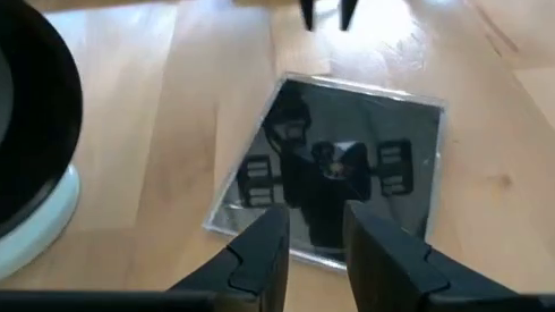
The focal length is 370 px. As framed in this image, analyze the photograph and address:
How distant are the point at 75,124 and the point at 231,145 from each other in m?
0.106

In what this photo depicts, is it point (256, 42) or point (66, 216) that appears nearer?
point (66, 216)

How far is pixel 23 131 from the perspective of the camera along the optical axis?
176 mm

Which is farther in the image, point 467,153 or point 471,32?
point 471,32

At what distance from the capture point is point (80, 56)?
1.148ft

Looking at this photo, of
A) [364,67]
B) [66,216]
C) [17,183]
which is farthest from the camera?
[364,67]

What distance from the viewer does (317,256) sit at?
0.674ft

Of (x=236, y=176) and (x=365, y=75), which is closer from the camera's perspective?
(x=236, y=176)

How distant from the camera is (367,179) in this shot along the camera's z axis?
234 mm

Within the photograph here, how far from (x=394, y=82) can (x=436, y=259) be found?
0.792 feet

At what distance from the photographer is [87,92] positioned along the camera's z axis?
31.5 centimetres

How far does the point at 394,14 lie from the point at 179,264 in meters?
0.291

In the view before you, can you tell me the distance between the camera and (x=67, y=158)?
7.06 inches

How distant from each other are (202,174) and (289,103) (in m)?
0.086

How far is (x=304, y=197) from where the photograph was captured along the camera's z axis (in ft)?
0.755

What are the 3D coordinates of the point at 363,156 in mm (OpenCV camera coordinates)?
(58, 0, 246)

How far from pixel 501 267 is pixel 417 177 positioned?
67mm

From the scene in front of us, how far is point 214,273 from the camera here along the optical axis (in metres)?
0.063

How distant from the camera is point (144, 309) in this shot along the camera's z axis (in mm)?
35

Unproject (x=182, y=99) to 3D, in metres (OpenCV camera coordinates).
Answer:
(-0.076, -0.046, 0.298)

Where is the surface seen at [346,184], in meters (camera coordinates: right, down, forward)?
(0.044, 0.018, 0.233)

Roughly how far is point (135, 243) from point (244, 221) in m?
0.066

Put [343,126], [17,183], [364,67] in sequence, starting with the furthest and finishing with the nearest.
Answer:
[364,67]
[343,126]
[17,183]
